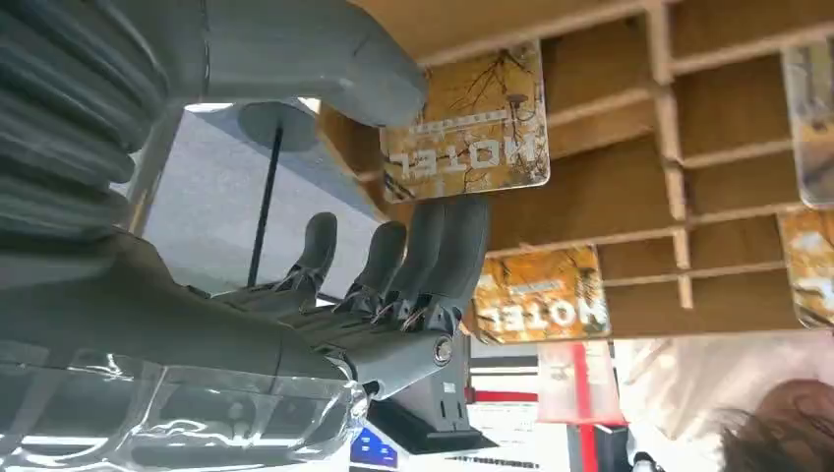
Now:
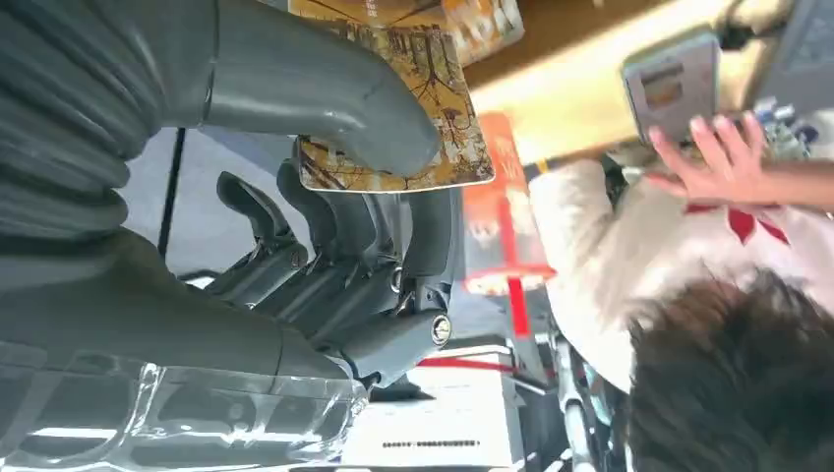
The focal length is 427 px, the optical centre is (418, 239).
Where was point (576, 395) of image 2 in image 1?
[647, 451]
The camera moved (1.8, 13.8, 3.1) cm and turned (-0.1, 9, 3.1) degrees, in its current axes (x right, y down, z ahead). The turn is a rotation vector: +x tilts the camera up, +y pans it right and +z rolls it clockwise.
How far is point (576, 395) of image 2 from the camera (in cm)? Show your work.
Same point in image 1: (647, 451)
Lens distortion: small
Corrected for the turn = (647, 451) rotated by (0.1, -9, -3.1) degrees = (577, 426)
Parallax in y = 426 − 395 = 31 px
Pixels from centre = 426 − 239 = 187 px
Depth = (focal length × move down − pixels from centre × move ahead) ÷ parallax = (427 × 13.8 − 187 × 3.1) ÷ 31 = (5892.6 − 579.7) ÷ 31 = 5312.9 ÷ 31 = 171.4 cm
